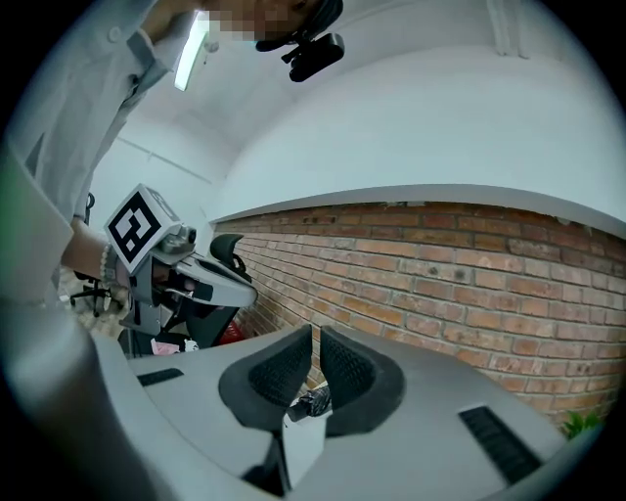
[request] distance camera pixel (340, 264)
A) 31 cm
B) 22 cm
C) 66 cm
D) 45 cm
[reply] C)
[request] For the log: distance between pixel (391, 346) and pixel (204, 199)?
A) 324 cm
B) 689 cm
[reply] A)
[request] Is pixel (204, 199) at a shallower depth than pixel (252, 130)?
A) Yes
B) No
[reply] B)
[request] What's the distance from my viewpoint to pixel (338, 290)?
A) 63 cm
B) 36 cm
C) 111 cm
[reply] A)
